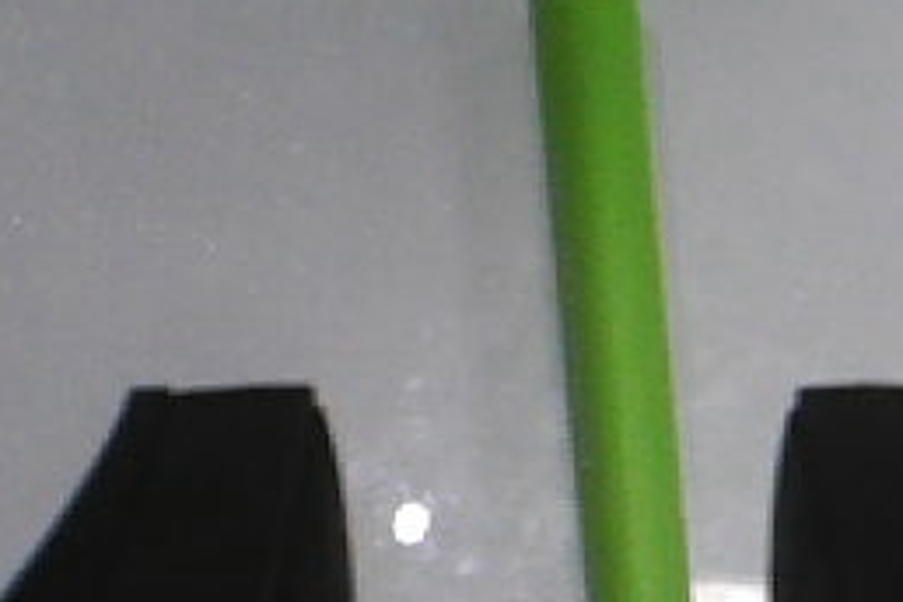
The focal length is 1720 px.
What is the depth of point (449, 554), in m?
0.256
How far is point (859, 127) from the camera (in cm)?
25.9
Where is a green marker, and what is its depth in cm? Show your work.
Location: (586, 8)
Endpoints: (572, 428), (673, 419)
Size in the image = √((673 - 572)² + (428 - 419)²) = 101 px
Actual size ≈ 1.5 cm
Distance = focal length · actual size / size in the image = 1720 · 1.5 / 101 = 25.5 cm
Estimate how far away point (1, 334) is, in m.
0.255
